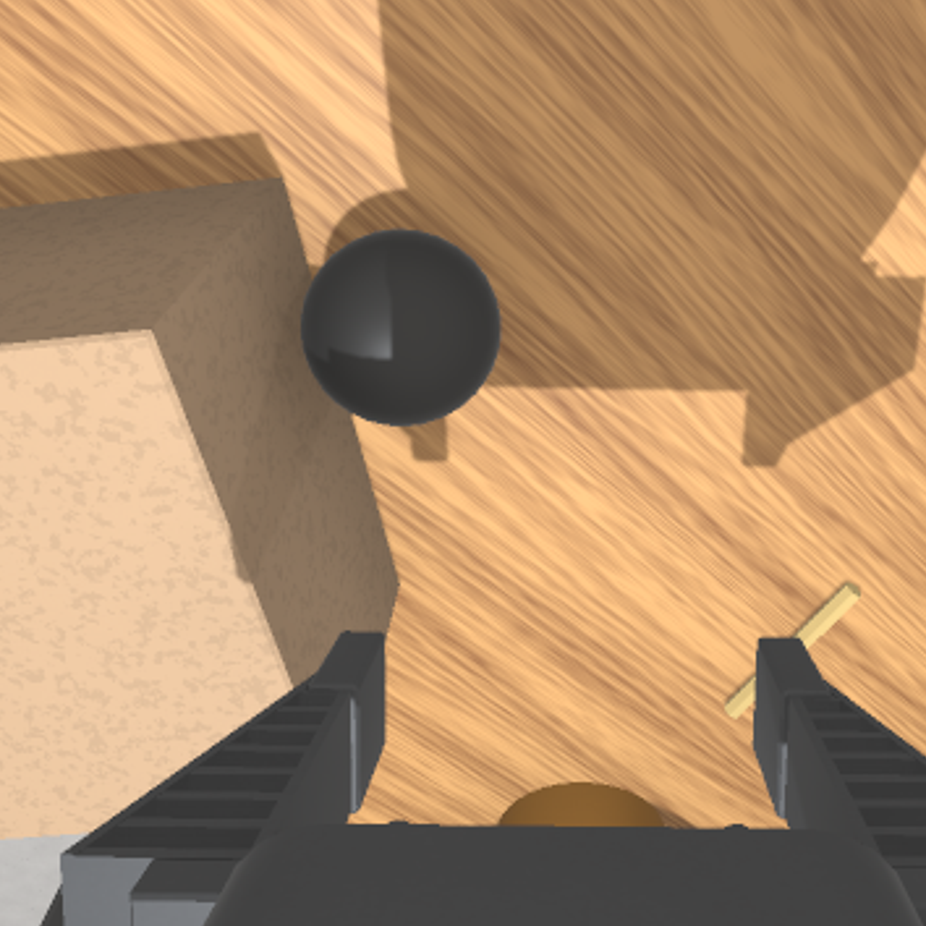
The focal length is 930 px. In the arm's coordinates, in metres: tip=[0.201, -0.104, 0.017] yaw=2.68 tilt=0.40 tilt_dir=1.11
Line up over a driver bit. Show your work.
Driver bit: at (809, 634)
Going straight down, the gripper lands at: (575, 432)
Offset right in the picture ≈ 0.065 m
Offset up in the picture ≈ -0.063 m
Picture right, in the arm's axes = (cos(yaw), sin(yaw)) = (cos(2.68), sin(2.68)) = (-0.895, 0.445)
Picture up, in the arm's axes = (-sin(yaw), cos(yaw)) = (-0.445, -0.895)
Move = offset right × picture right + offset up × picture up = 0.065 × (-0.895, 0.445) + (-0.063) × (-0.445, -0.895) = (-0.030, 0.085) m
New position = tip + move = (0.201, -0.104) + (-0.030, 0.085) = (0.171, -0.019) m
Distance to move = √((-0.030)² + 0.085²) = 0.090 m
Lined up already (within 0.02 m)? 0.090 ≥ 0.02, so no
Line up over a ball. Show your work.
Ball: at (401, 328)
Going straight down, the gripper lands at: (575, 432)
Offset right in the picture ≈ -0.033 m
Offset up in the picture ≈ 0.047 m
Picture right, in the arm's axes = (cos(yaw), sin(yaw)) = (cos(2.68), sin(2.68)) = (-0.895, 0.445)
Picture up, in the arm's axes = (-sin(yaw), cos(yaw)) = (-0.445, -0.895)
Move = offset right × picture right + offset up × picture up = -0.033 × (-0.895, 0.445) + 0.047 × (-0.445, -0.895) = (0.009, -0.057) m
New position = tip + move = (0.201, -0.104) + (0.009, -0.057) = (0.210, -0.161) m
Distance to move = √(0.009² + (-0.057)²) = 0.058 m
Lined up already (within 0.02 m)? 0.058 ≥ 0.02, so no
